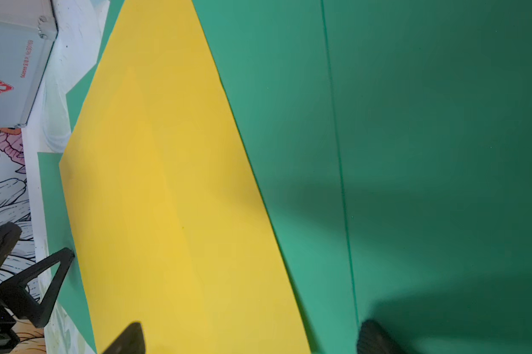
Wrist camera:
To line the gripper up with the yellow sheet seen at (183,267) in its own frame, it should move 4 centimetres left and 4 centimetres down.
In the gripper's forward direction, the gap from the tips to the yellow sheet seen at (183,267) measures 7 centimetres.
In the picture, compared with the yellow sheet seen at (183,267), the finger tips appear lower.
